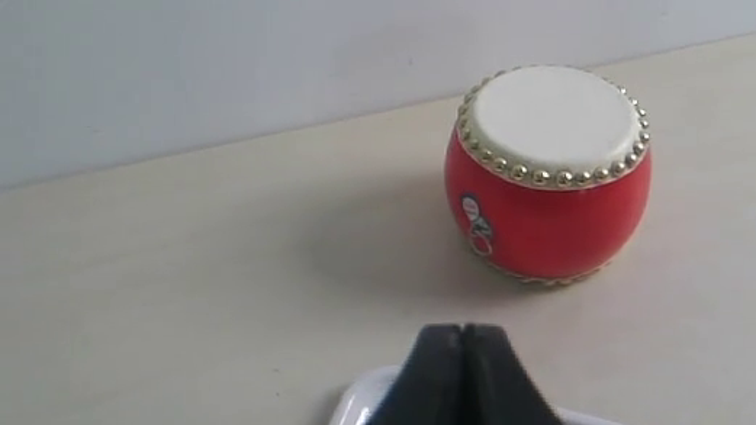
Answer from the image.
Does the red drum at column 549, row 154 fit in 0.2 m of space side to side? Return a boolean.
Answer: true
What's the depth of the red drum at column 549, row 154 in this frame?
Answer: around 42.3 cm
